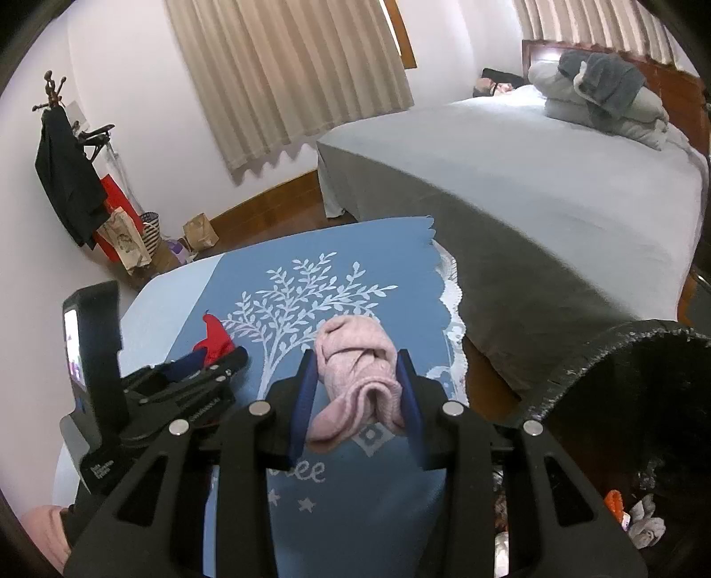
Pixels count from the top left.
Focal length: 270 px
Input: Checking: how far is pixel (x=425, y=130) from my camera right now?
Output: It's roughly 881 mm from the lens.
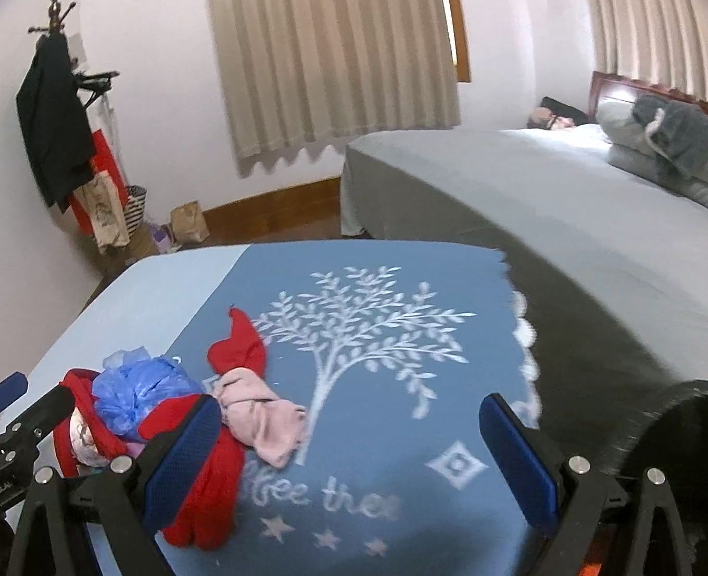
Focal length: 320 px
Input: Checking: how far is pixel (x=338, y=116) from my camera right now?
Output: It's roughly 1832 mm from the lens.
